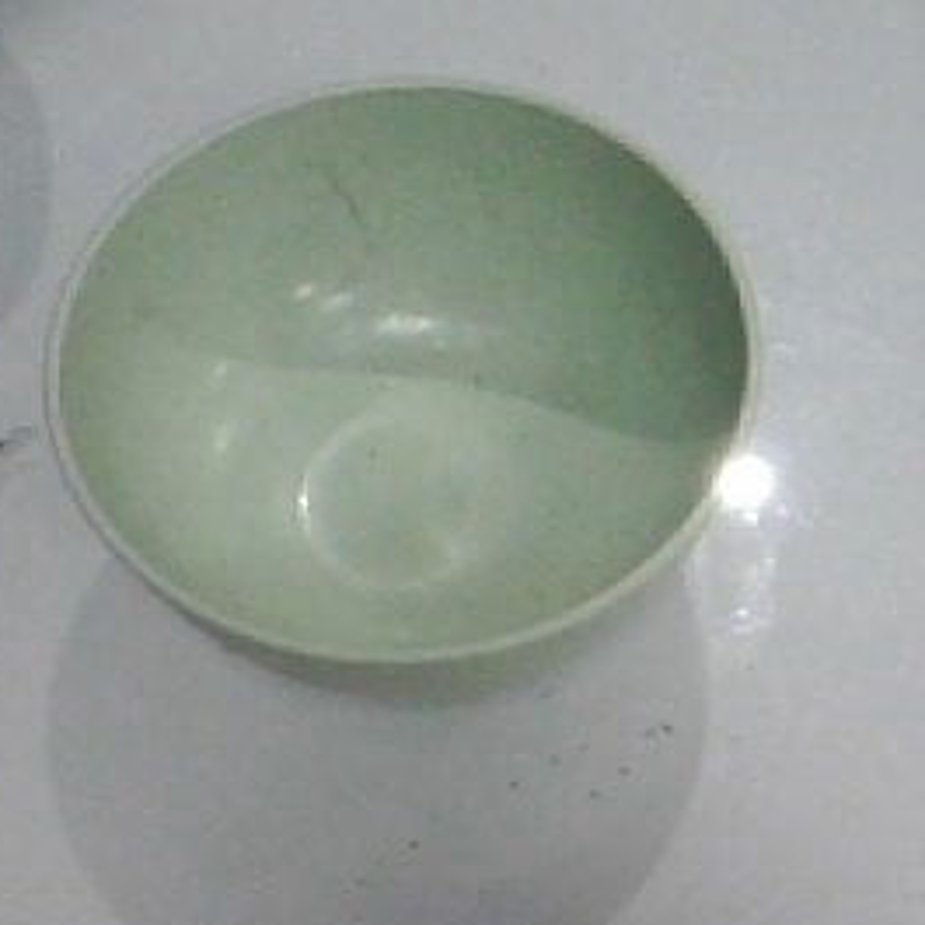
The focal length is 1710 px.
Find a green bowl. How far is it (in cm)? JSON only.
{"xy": [399, 361], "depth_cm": 38.0}
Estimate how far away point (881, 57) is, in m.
0.442
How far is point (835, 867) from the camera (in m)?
0.348
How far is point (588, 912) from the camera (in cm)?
34.3
